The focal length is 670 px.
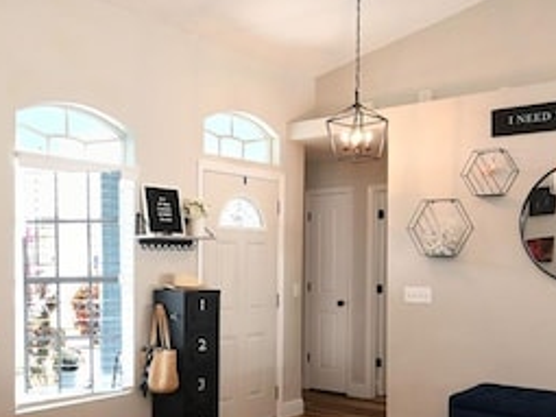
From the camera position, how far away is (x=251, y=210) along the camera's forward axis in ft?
19.2

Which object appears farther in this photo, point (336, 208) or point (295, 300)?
point (336, 208)

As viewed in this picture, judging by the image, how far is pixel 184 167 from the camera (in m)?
5.17

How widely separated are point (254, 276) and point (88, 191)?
5.78 feet

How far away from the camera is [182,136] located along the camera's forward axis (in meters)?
5.17

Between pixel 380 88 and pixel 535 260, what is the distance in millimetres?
2072

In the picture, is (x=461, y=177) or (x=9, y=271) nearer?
(x=9, y=271)

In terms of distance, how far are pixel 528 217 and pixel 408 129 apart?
3.89 feet

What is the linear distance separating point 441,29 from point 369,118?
0.88 m

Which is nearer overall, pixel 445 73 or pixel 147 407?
pixel 147 407

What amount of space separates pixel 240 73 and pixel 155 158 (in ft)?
4.08

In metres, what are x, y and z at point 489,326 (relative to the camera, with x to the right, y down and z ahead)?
(1.54, 0.88, 4.94)

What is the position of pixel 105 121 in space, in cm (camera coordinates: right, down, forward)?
(-119, -58, 469)

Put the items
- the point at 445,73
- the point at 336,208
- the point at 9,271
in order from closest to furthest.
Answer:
the point at 9,271
the point at 445,73
the point at 336,208

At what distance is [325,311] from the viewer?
24.4ft

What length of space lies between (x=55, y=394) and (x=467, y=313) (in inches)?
119

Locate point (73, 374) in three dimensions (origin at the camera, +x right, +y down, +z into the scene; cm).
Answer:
(-140, 113, 443)

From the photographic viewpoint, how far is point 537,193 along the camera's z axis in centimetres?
482

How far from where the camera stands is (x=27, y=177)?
4223mm

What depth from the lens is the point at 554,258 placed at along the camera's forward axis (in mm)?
4707

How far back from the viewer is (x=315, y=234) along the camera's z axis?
299 inches

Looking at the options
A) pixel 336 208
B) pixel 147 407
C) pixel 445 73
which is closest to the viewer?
pixel 147 407

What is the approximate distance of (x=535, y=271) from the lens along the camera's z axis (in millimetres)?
4777
